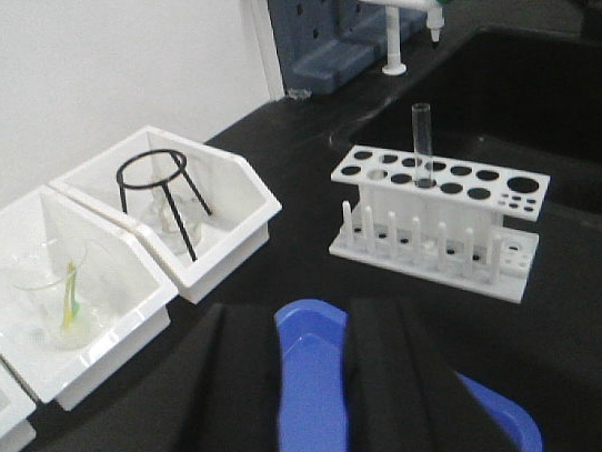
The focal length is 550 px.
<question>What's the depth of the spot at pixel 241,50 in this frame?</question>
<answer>about 92.5 cm</answer>
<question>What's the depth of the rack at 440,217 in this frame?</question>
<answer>about 58.9 cm</answer>
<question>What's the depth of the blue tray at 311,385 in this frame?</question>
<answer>about 53.3 cm</answer>
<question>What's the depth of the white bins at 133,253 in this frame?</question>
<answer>about 56.5 cm</answer>
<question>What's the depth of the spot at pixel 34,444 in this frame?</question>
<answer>about 52.8 cm</answer>
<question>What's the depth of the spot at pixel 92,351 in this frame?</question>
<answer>about 52.4 cm</answer>
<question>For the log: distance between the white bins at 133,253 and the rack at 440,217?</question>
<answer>about 32.4 cm</answer>
